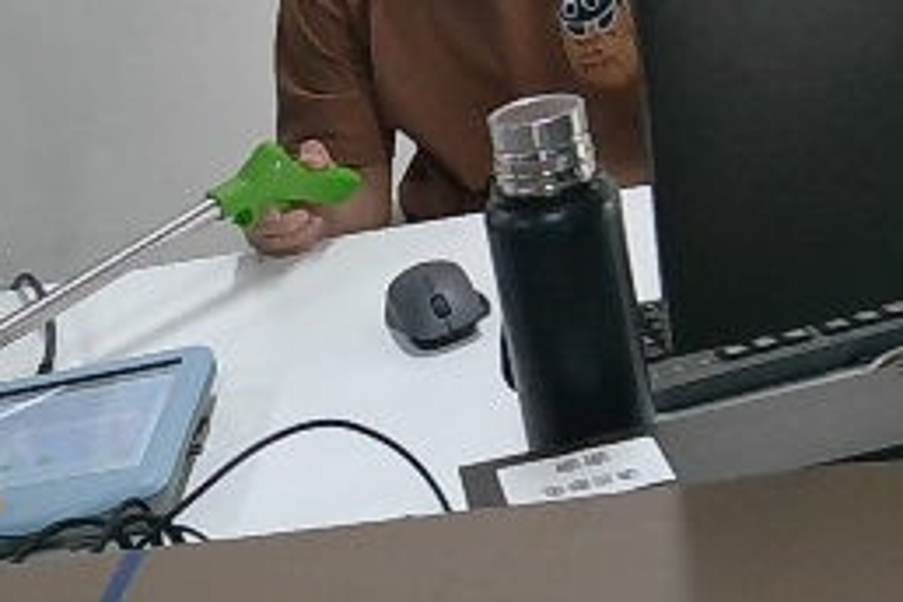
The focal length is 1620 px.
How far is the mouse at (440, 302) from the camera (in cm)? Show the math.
Actual size ≈ 7.0 cm
Opposite edges: (386, 330), (474, 286)
Size in the image = √((474 − 386)² + (330 − 286)²) = 98 px
Distance from the camera = focal length × actual size ÷ size in the image = 1620 × 7.0 ÷ 98 = 115.7 cm
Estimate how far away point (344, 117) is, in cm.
165.5
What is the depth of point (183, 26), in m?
2.60
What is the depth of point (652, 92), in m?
0.67
